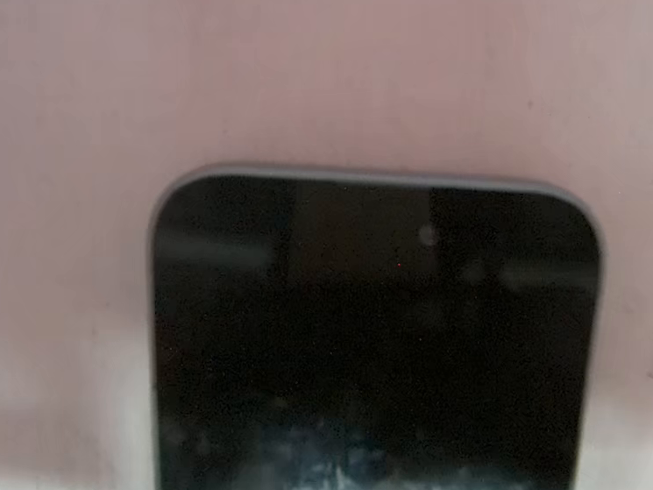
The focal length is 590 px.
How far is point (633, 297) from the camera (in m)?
0.105
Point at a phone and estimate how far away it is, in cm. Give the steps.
Location: (377, 362)
Edge pixels: (153, 470), (576, 470)
Apparent size = 576 - 153 = 423 px
Actual size ~ 7.4 cm
Depth = focal length * actual size / apparent size = 590 * 7.4 / 423 = 10.3 cm
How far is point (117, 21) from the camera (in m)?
0.089
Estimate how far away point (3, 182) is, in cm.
9.3
